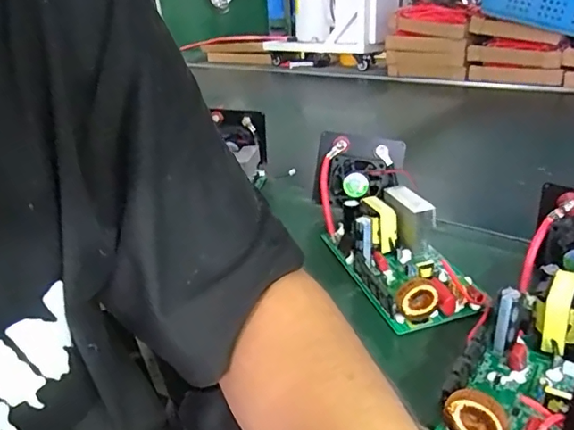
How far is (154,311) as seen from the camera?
24.9 cm

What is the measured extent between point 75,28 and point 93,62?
0.014 m

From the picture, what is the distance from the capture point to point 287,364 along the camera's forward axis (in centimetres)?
25.2

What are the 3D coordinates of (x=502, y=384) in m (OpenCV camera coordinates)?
(0.149, 0.117, 0.349)

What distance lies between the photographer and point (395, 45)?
1413 millimetres

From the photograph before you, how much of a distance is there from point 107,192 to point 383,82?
4.693 feet

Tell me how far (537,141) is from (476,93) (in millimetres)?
205

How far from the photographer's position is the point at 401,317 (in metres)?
0.417

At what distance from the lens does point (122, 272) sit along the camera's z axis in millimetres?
251

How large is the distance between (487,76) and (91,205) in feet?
4.277

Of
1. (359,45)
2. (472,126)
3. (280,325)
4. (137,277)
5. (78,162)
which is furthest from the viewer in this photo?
(359,45)

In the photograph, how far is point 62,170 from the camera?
0.713 ft

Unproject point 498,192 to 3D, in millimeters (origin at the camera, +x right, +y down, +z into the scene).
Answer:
(582, -62, 1391)

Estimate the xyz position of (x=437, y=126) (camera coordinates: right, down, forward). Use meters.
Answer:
(0.435, -0.256, 1.458)

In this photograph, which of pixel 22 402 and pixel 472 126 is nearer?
pixel 22 402

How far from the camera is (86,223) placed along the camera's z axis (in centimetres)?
22.6

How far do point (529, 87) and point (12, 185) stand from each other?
1.329 metres

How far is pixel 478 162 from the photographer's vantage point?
1408 millimetres

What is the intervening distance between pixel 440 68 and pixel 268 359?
1.287 metres

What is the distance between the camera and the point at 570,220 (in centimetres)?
42.8

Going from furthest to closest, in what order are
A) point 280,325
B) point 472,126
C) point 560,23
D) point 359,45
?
point 359,45
point 472,126
point 560,23
point 280,325

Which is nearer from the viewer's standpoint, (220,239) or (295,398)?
(295,398)

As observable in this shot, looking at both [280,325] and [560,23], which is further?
[560,23]
